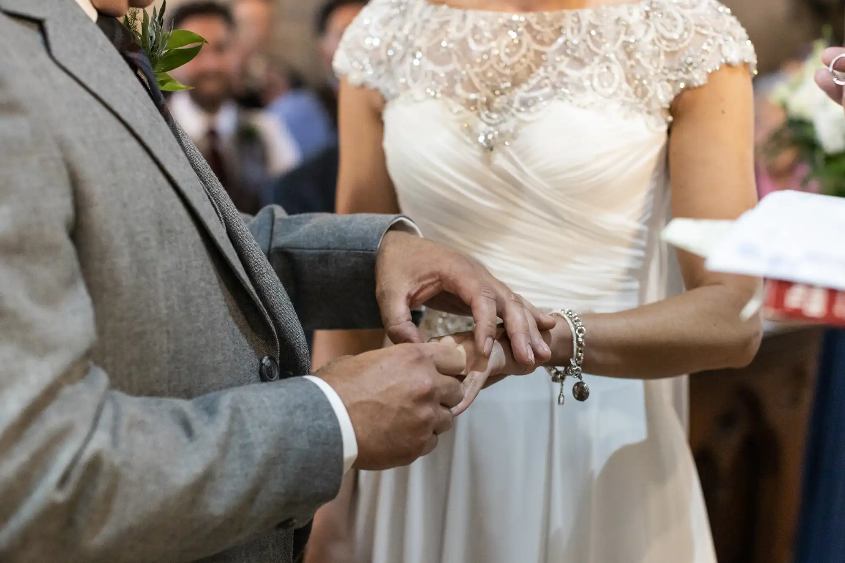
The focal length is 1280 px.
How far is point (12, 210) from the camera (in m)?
0.979
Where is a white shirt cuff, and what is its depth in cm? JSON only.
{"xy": [341, 421], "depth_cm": 110.4}
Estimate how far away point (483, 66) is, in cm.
152.8
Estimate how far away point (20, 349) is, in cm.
97.9
